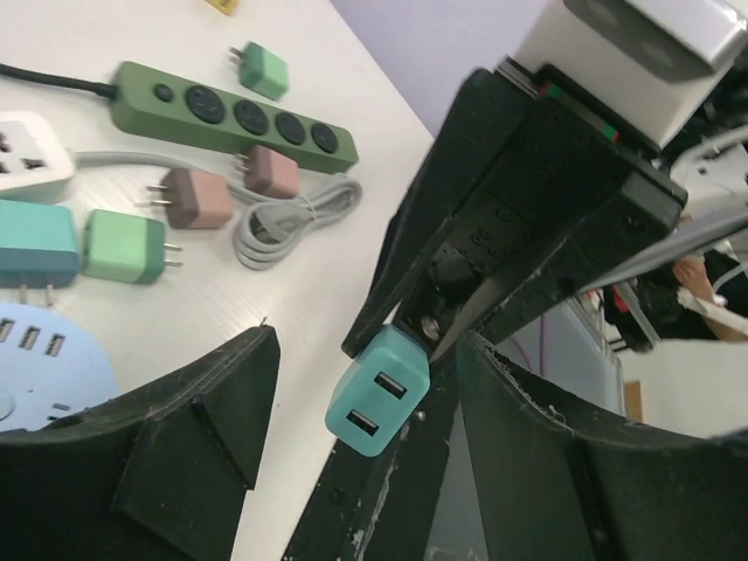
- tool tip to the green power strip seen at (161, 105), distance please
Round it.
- Approximately 30 cm.
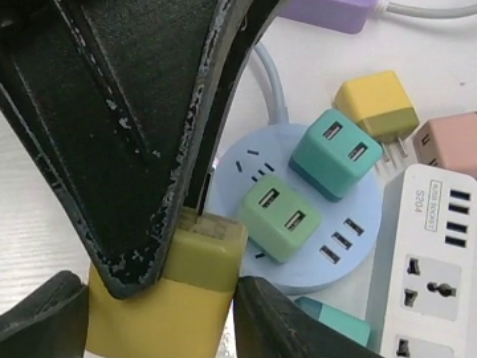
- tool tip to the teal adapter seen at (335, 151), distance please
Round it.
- Approximately 17 cm.
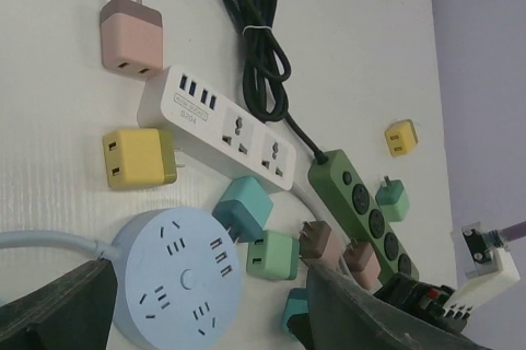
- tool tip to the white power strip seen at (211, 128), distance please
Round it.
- Approximately 21 cm.
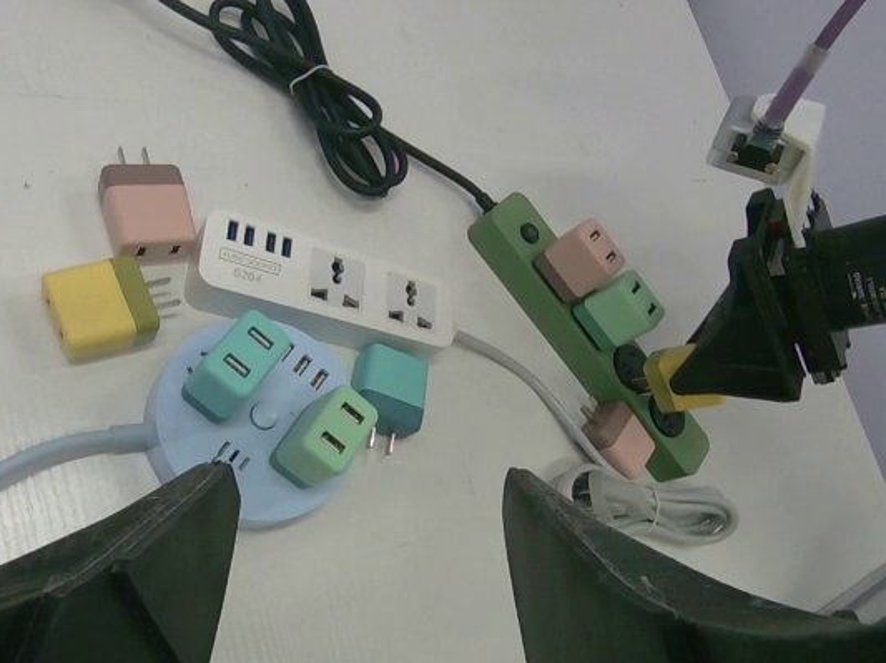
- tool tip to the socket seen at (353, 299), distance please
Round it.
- Approximately 24 cm.
